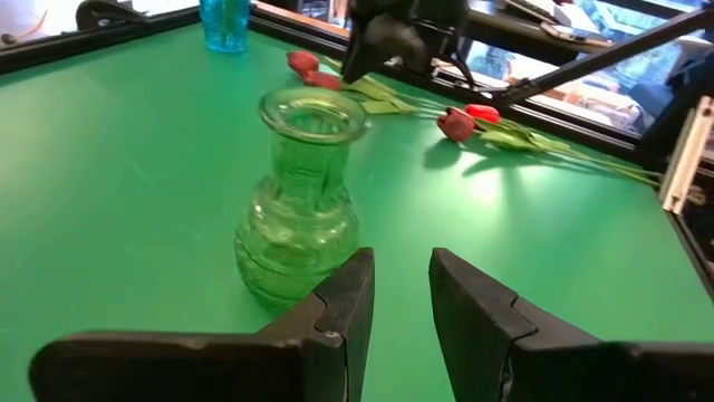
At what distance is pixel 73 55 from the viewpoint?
0.42 m

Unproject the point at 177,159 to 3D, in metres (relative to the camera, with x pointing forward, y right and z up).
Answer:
(0.323, -0.164, 0.042)

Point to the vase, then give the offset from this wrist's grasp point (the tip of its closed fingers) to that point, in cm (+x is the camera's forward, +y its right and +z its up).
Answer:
(298, 201), offset (7.1, -4.1, 2.1)

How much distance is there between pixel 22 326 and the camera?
19.4 cm

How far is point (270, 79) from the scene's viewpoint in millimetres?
486

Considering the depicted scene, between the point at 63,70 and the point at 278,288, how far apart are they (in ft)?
1.29

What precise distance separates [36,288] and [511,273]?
1.100ft

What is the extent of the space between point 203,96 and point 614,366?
0.45 m

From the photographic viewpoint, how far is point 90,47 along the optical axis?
0.44 metres

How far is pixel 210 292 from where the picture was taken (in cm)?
23.3

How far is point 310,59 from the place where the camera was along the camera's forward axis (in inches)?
19.50

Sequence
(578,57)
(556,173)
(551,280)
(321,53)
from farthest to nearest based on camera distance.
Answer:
(578,57)
(321,53)
(556,173)
(551,280)

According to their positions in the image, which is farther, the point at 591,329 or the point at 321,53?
the point at 321,53

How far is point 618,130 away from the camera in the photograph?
57.0 cm

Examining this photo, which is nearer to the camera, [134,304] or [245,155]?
[134,304]

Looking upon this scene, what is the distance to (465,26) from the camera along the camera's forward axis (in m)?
0.53

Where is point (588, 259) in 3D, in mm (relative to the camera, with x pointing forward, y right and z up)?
(344, 220, -52)
